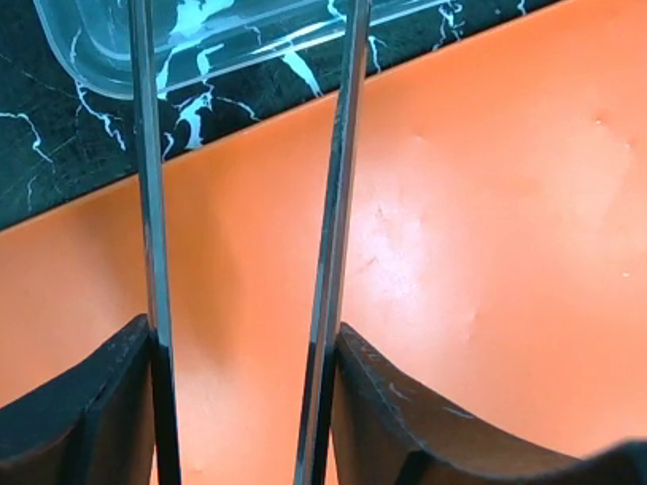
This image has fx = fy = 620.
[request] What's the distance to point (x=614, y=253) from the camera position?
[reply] 9.5 inches or so.
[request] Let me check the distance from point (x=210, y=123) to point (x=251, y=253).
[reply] Approximately 1.8 inches.
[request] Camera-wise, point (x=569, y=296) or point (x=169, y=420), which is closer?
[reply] Going with point (x=169, y=420).
